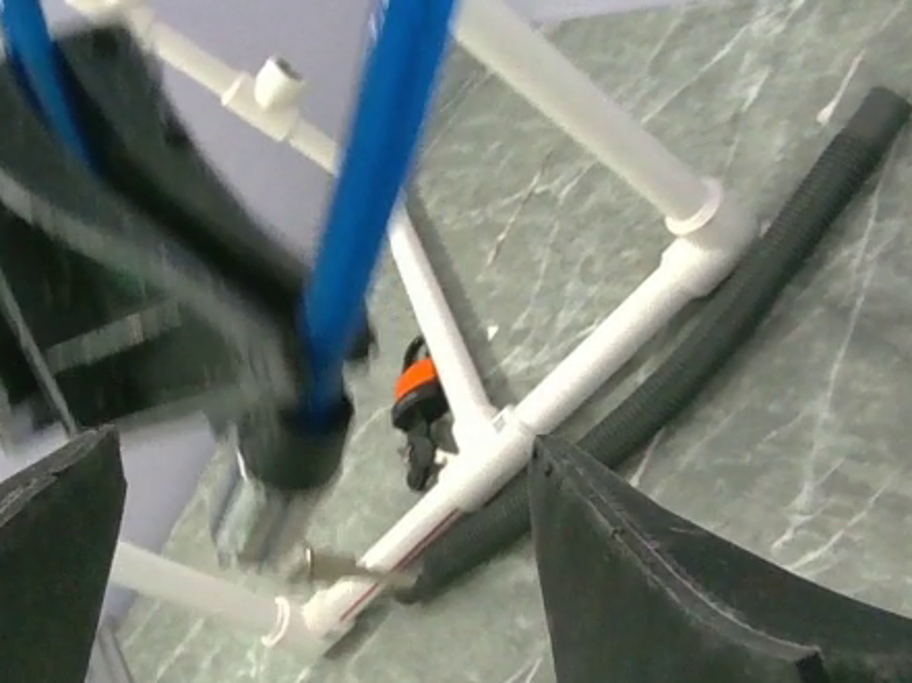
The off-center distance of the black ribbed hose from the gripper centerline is 8.4 cm right.
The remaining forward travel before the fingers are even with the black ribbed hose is 17.6 cm.
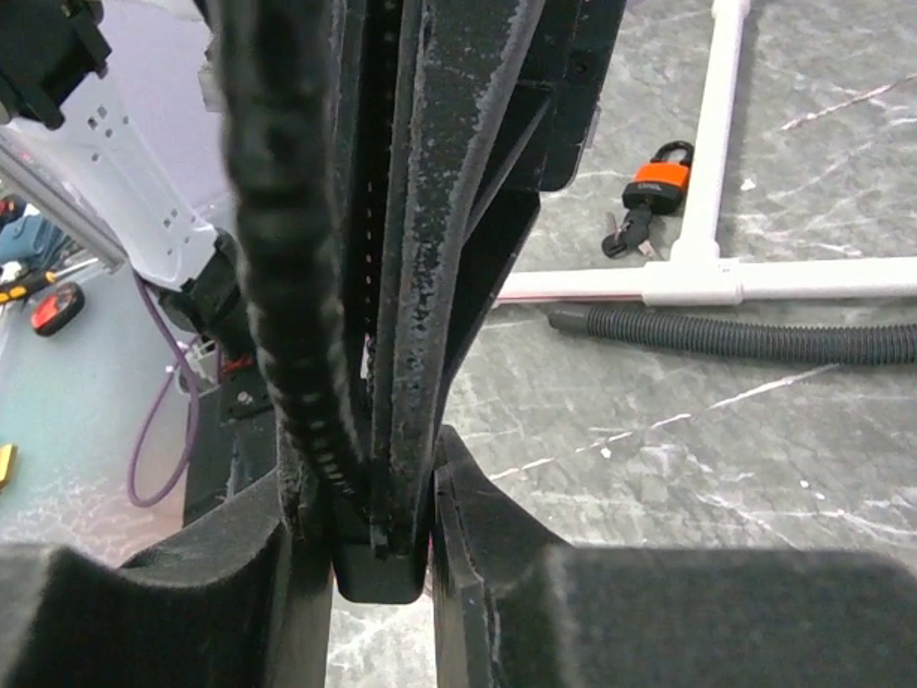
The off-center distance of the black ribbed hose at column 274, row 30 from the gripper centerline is 0.4 cm left.
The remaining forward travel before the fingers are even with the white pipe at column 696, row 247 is 29.4 cm.
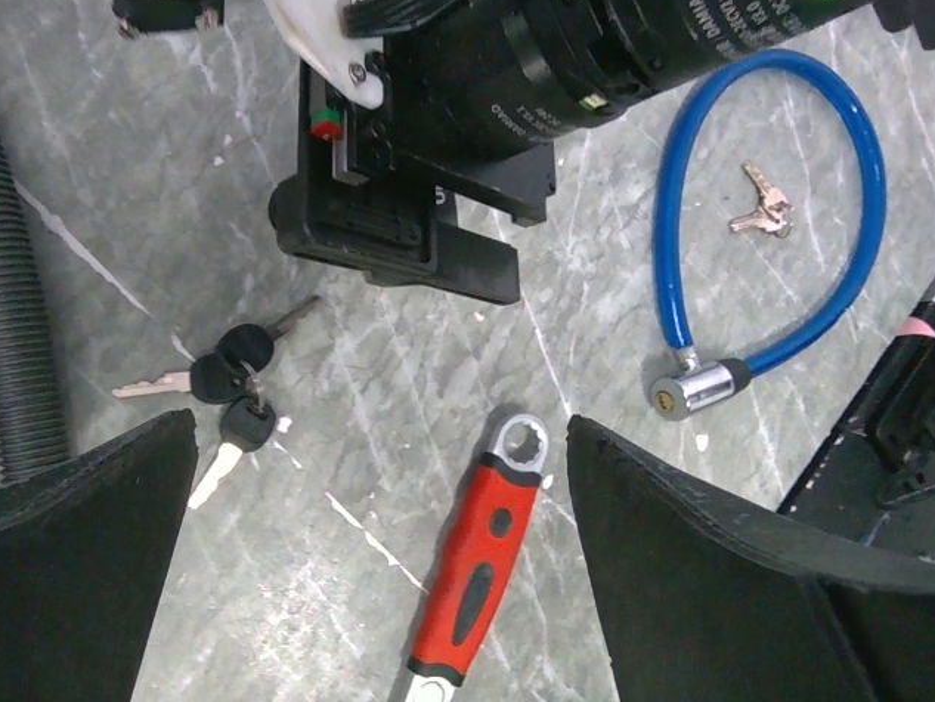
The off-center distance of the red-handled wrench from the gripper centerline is 4.5 cm right.
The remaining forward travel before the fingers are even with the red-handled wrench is 4.6 cm.
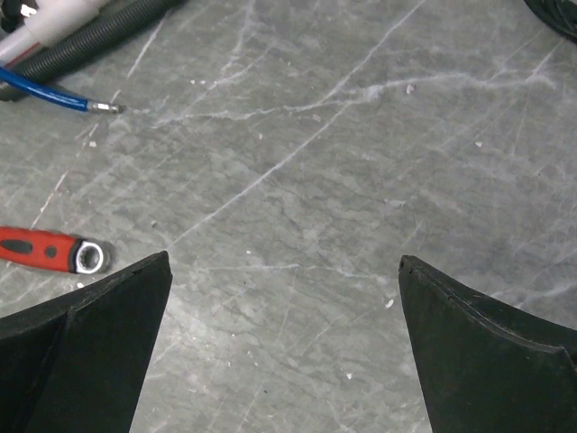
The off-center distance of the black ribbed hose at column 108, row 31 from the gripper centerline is 18.7 cm left.
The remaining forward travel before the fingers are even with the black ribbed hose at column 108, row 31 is 31.4 cm.
